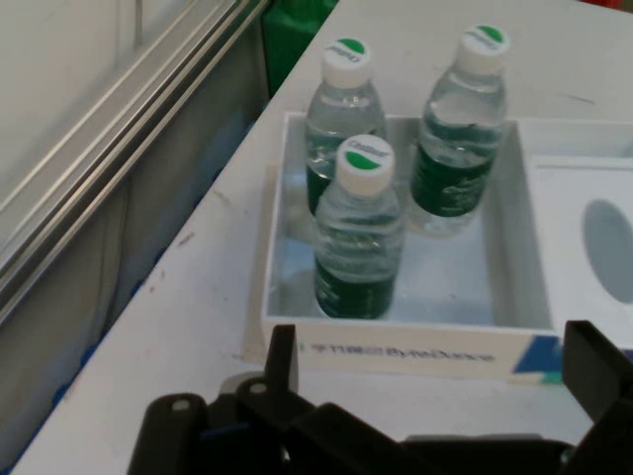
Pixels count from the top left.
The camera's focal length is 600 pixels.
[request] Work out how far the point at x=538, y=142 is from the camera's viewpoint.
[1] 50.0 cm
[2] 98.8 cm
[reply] 1
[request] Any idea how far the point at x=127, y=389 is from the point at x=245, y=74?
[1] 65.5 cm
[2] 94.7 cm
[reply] 1
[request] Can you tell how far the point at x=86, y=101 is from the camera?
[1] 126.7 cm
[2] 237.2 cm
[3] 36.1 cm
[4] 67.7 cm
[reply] 4
